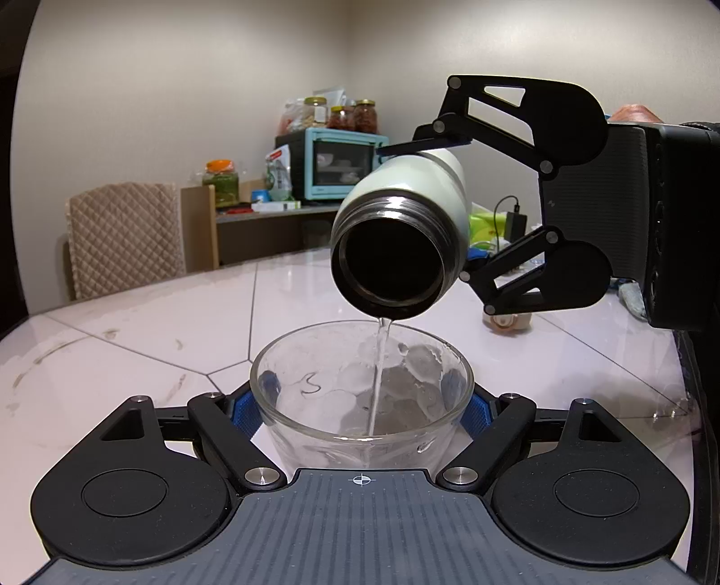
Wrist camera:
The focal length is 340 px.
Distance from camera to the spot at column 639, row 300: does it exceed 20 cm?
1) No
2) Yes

2

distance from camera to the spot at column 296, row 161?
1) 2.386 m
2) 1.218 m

2

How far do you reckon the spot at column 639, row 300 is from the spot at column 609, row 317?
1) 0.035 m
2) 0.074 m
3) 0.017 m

2

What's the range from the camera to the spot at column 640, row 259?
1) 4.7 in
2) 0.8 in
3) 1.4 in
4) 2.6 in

1

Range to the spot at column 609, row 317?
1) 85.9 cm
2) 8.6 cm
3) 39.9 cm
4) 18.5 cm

3

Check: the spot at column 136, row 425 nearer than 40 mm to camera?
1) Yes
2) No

2

